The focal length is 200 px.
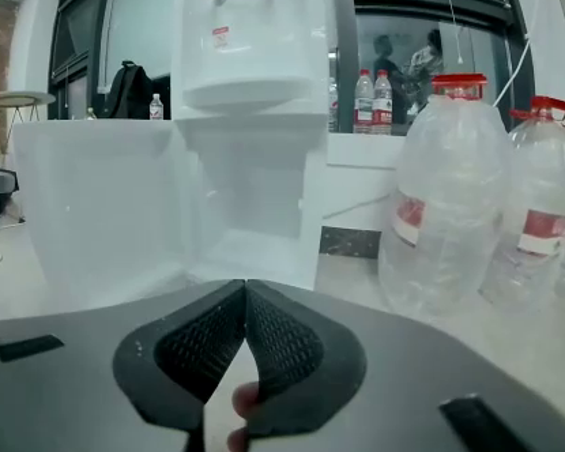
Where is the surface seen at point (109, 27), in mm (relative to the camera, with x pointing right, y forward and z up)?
(-1251, 726, 1424)

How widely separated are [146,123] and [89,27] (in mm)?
2043

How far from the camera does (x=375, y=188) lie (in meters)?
0.590

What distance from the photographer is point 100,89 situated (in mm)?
913

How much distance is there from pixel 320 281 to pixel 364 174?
320 millimetres

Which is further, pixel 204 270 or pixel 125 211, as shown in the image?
pixel 204 270

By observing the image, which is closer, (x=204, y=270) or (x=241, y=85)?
(x=241, y=85)

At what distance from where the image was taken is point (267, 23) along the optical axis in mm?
254

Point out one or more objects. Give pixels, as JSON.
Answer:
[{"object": "open cabinet", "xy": [251, 207]}]

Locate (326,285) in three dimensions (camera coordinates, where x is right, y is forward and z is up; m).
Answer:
(0.113, 0.543, -0.153)

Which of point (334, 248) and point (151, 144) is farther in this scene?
point (334, 248)

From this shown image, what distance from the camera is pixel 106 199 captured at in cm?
26.8

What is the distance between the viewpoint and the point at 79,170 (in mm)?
212

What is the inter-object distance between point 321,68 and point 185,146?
0.283 m

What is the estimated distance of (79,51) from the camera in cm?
83.9

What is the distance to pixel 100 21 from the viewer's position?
25.85 inches

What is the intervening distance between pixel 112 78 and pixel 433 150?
181.8cm

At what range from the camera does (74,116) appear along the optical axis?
116.0cm
